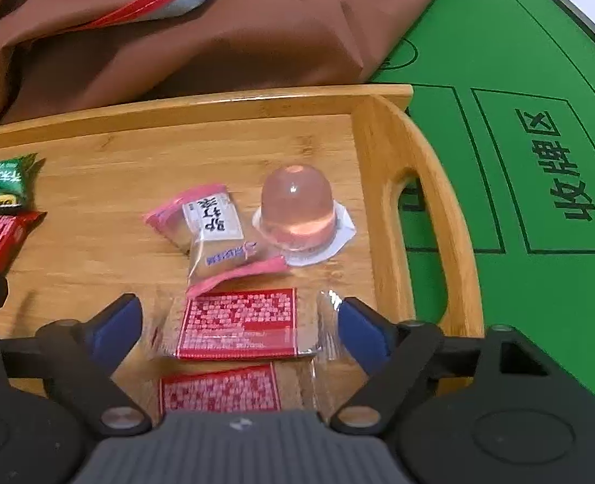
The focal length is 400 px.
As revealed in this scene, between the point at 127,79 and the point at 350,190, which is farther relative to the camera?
the point at 127,79

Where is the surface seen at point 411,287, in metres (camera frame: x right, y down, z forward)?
(0.056, 0.023, 0.193)

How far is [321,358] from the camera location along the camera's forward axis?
16.0 centimetres

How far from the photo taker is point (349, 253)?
195 millimetres

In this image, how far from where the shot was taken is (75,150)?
0.255m

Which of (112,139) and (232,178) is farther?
(112,139)

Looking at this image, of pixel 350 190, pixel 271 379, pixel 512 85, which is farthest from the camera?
pixel 512 85

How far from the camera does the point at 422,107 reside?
0.278 m

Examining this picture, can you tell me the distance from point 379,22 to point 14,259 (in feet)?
1.045

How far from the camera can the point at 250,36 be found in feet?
0.728

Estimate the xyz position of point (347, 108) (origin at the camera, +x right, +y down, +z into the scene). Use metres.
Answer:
(0.034, -0.086, 0.254)

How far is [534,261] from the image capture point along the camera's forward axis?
0.197 meters

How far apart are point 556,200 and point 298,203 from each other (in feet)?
0.563

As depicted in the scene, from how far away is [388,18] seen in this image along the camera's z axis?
0.303 m

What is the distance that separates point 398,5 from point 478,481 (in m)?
0.381

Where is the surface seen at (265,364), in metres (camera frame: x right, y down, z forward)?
(-0.012, 0.049, 0.156)

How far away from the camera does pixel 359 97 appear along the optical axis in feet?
0.808

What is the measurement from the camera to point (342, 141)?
24.3 cm

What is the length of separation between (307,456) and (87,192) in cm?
22.9

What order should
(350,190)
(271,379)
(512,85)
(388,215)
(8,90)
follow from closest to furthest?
1. (271,379)
2. (388,215)
3. (350,190)
4. (8,90)
5. (512,85)

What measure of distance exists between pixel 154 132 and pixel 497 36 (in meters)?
0.353

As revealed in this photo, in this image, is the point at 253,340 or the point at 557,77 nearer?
the point at 253,340

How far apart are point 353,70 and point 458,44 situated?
0.564 ft
